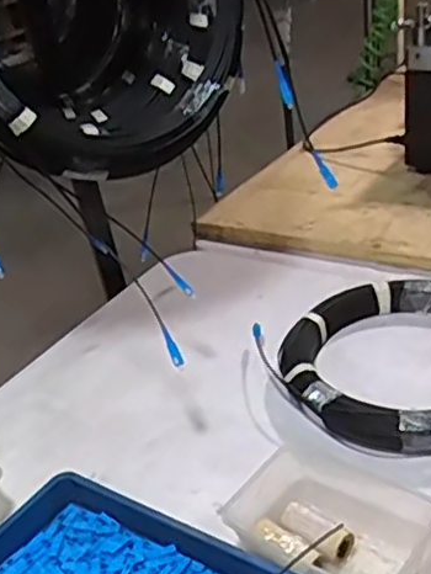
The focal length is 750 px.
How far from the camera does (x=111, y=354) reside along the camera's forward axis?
1021mm

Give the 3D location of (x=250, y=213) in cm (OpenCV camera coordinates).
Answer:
(6.2, -12.8, 131.6)

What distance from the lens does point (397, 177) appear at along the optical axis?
139.6 cm

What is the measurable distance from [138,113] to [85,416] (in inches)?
15.24

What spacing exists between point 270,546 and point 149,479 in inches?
8.02

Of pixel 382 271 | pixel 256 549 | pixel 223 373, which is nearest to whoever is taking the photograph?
pixel 256 549

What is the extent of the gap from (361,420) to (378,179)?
0.705 m

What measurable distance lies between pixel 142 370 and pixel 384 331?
0.324m

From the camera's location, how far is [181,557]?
0.708 m

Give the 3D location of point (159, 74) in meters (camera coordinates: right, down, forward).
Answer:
(-0.068, -0.259, 0.927)

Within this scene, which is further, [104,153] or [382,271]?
[382,271]

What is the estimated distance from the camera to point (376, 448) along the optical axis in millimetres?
793

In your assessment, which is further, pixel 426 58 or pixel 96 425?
pixel 426 58

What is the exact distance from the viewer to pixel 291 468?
0.763m

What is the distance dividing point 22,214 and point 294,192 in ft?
3.246

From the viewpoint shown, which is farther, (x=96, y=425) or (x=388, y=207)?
(x=388, y=207)

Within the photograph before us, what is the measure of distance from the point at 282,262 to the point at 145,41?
406 millimetres

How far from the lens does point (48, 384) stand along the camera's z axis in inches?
38.92

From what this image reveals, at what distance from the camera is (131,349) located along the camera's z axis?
40.12 inches

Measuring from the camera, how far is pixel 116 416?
0.928 m

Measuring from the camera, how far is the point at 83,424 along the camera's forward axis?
922 millimetres

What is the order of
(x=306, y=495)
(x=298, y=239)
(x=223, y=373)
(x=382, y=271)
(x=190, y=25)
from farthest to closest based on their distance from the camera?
(x=298, y=239) → (x=382, y=271) → (x=223, y=373) → (x=190, y=25) → (x=306, y=495)

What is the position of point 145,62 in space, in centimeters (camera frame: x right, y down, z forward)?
(-8.8, -28.5, 96.7)
